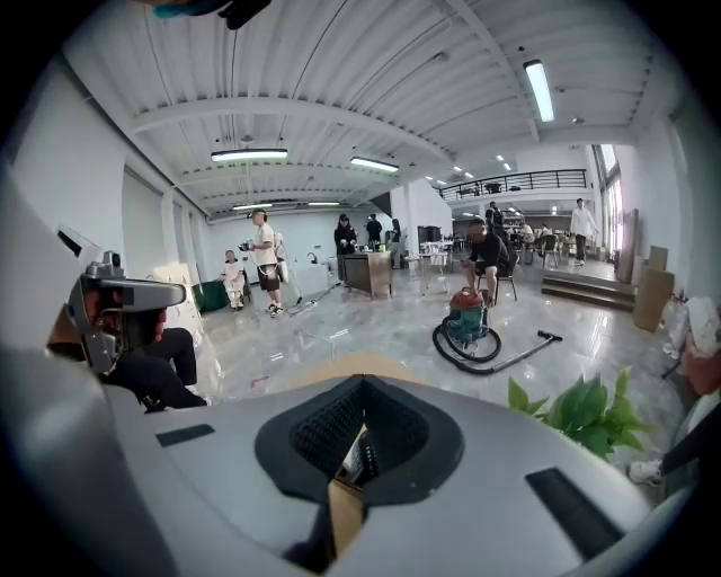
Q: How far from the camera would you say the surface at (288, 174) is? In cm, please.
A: The surface at (288, 174) sits about 348 centimeters away.
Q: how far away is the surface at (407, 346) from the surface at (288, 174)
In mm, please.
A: Roughly 4464 millimeters in a straight line.
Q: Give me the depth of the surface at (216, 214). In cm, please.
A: The surface at (216, 214) sits about 432 centimeters away.
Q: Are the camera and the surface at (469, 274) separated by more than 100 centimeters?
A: Yes.
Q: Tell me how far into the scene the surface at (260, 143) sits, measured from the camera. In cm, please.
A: About 210 centimeters.
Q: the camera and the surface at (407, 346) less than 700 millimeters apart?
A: No.
